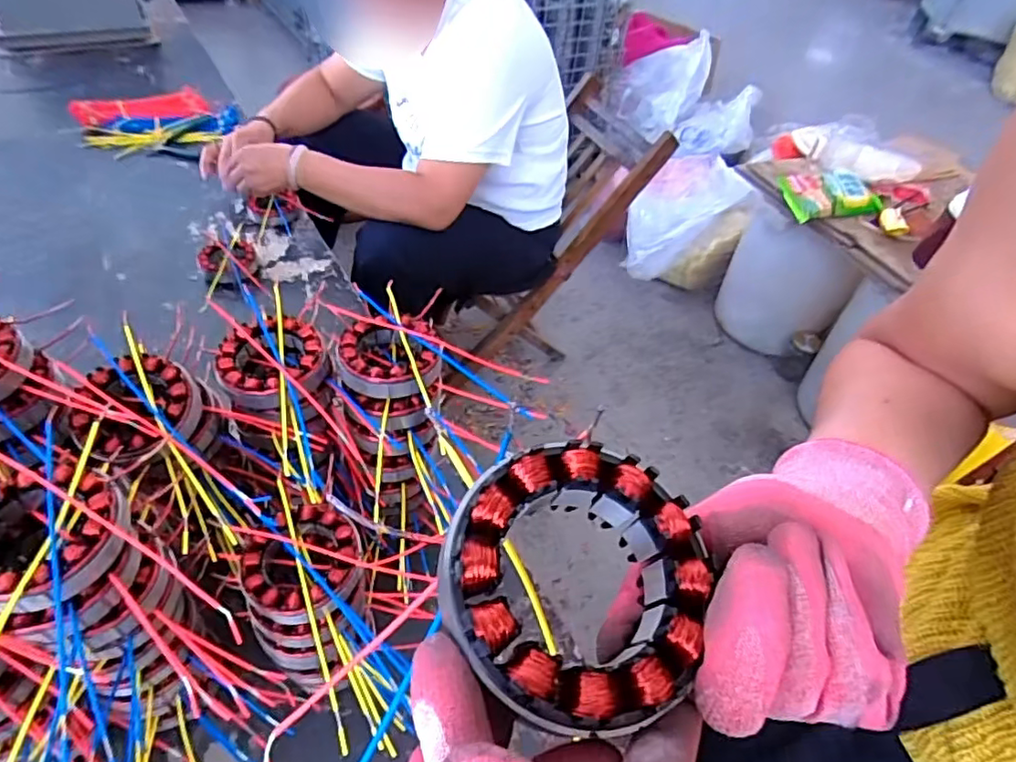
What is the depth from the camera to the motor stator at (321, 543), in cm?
45.5
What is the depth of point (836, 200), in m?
1.351
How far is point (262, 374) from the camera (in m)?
0.486
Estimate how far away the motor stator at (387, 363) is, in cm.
51.2
